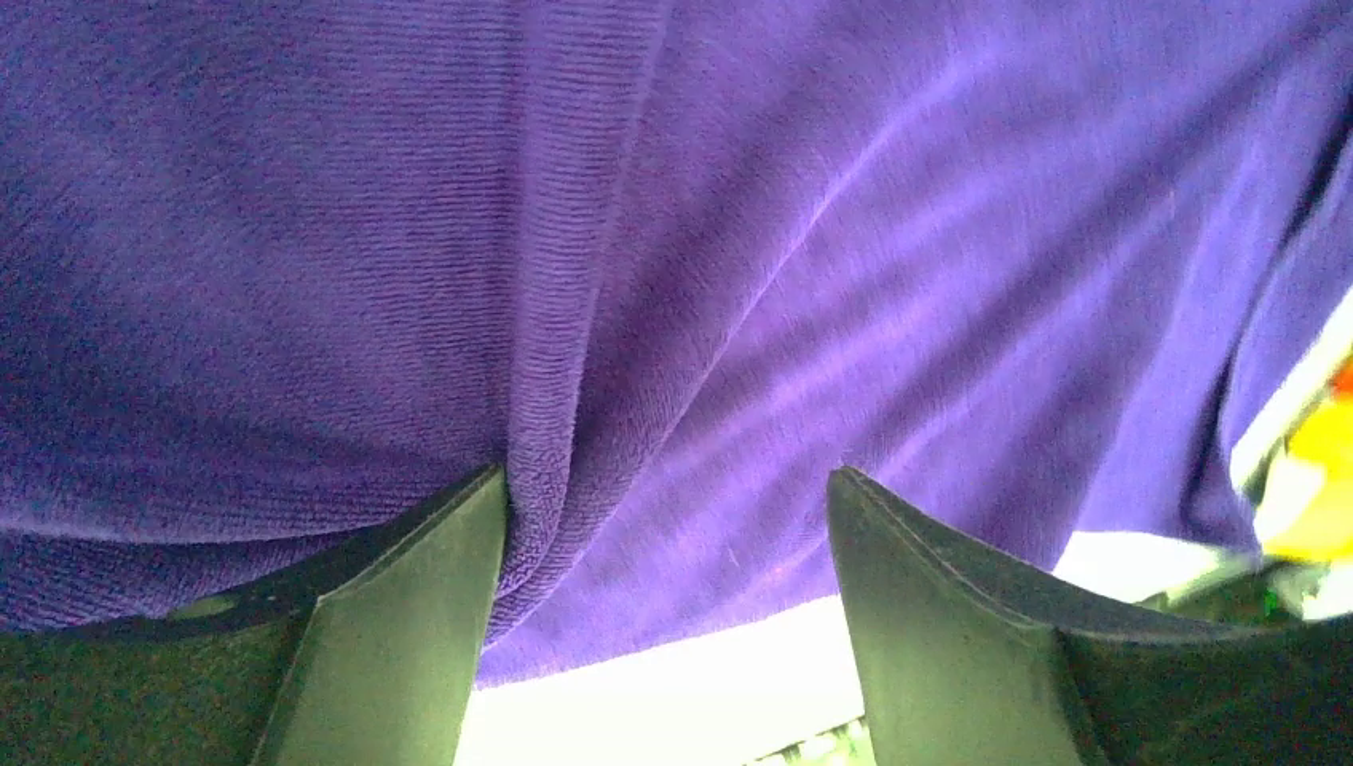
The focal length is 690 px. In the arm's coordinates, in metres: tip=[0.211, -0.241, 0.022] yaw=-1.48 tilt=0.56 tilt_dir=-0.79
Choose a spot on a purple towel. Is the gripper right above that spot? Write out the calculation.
Purple towel: at (678, 254)
Spot straight below the gripper: (657, 466)
Gap right in the image ≈ 0.008 m
Gap up in the image ≈ 0.045 m
Image right, in the arm's axes = (cos(yaw), sin(yaw)) = (cos(-1.48), sin(-1.48)) = (0.091, -0.996)
Image up, in the arm's axes = (-sin(yaw), cos(yaw)) = (0.996, 0.091)
Move = gap right × image right + gap up × image up = 0.008 × (0.091, -0.996) + 0.045 × (0.996, 0.091) = (0.046, -0.004) m
New position = tip + move = (0.211, -0.241) + (0.046, -0.004) = (0.257, -0.245) m
Distance to move = √(0.046² + (-0.004)²) = 0.046 m
Lined up (within 0.02 m)? 0.046 ≥ 0.02, so no
